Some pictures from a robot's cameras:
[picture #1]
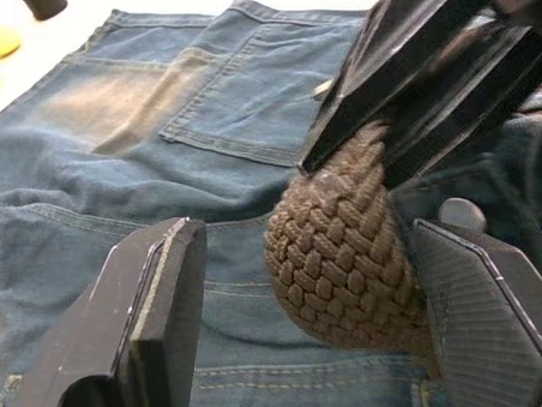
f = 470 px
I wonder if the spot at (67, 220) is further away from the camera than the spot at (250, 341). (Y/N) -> Y.
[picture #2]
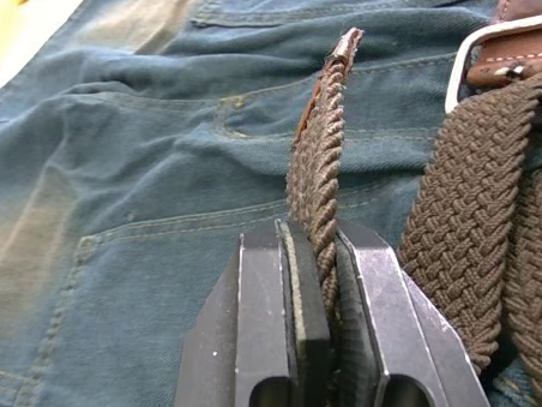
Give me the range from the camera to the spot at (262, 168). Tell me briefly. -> Maybe 23.0 centimetres.
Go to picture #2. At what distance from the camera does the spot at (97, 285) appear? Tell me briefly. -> About 24.4 centimetres.
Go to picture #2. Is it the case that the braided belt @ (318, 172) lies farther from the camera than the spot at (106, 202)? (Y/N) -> N.
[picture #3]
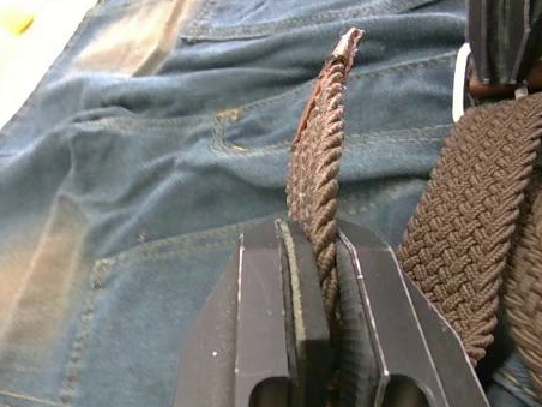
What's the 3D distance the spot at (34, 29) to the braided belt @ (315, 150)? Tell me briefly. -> roughly 67.6 centimetres
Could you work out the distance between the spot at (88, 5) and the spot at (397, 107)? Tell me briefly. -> Looks like 48.4 centimetres.
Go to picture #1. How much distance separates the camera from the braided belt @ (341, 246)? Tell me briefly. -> 10.4 centimetres from the camera.
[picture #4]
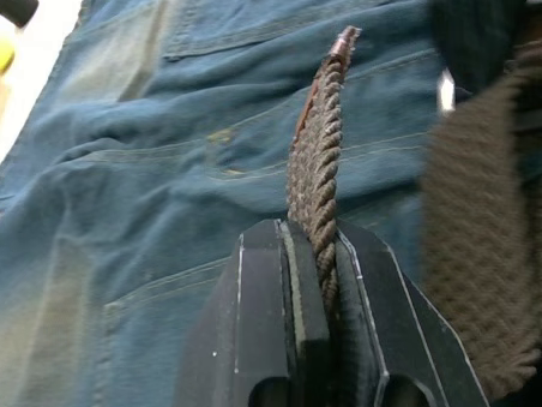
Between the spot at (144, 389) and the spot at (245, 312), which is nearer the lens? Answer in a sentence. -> The spot at (245, 312) is the nearer one.
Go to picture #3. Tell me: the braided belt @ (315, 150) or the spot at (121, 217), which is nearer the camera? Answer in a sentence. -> The braided belt @ (315, 150) is nearer.
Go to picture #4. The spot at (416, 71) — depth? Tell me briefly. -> Close to 20.0 centimetres.
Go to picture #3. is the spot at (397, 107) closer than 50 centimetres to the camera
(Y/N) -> Y.
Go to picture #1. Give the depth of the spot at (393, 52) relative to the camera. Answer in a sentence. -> It's 11.3 centimetres away.
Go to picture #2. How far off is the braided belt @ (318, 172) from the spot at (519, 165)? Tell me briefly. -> About 7.1 centimetres, straight-line.
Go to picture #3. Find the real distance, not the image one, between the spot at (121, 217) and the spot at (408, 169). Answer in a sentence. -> They're about 18.1 centimetres apart.
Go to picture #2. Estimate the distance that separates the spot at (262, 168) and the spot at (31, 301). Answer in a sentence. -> That's roughly 15.1 centimetres.
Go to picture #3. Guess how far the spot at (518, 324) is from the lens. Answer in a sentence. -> I'd say 11.3 centimetres.
